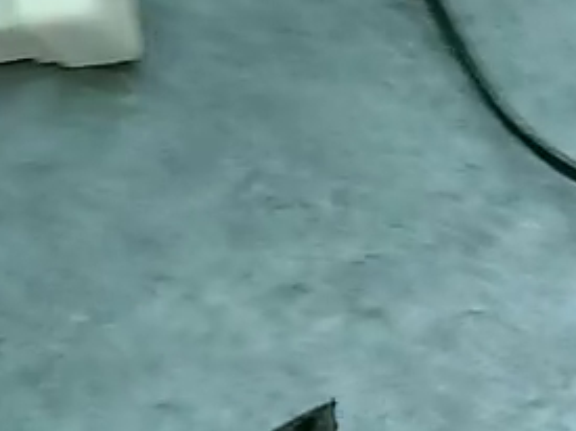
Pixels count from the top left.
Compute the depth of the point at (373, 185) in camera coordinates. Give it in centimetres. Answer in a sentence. Measured from the camera, the point at (373, 185) is 23.5 centimetres away.
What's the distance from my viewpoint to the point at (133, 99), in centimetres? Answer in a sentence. In this image, the depth of the point at (133, 99) is roughly 24.5 centimetres.
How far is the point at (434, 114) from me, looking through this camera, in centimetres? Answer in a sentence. The estimated depth of the point at (434, 114) from the camera is 23.7 centimetres.
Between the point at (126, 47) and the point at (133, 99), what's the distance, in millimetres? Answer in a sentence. The segment joining the point at (126, 47) and the point at (133, 99) has a length of 13 millimetres.
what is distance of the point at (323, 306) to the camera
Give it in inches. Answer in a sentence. Along the camera's viewing axis, the point at (323, 306) is 9.1 inches out.
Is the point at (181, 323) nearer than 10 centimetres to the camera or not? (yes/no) no
